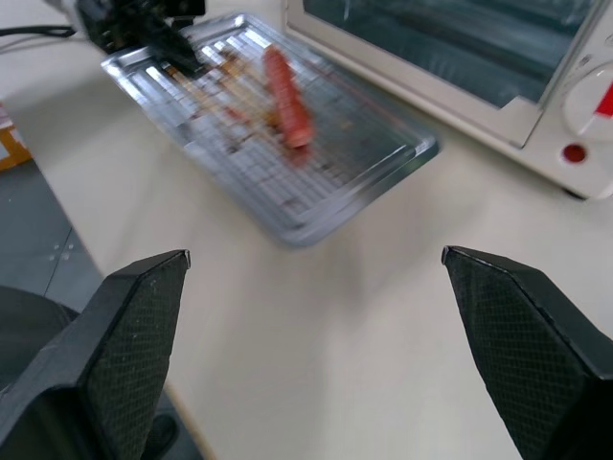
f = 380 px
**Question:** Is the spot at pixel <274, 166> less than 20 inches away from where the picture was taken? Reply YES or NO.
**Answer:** YES

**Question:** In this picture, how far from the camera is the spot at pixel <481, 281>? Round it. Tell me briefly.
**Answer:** The spot at pixel <481, 281> sits 3 inches from the camera.

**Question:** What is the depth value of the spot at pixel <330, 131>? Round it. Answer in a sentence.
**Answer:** The distance from the camera to the spot at pixel <330, 131> comes out to 11 inches.

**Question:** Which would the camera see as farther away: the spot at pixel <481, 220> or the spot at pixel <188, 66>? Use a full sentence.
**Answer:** Between the spot at pixel <481, 220> and the spot at pixel <188, 66>, the greater distance from the camera belongs to the spot at pixel <188, 66>.

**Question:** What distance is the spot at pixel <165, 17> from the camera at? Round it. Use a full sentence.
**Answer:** Relative to the camera, the spot at pixel <165, 17> sits at a depth of 12 inches.

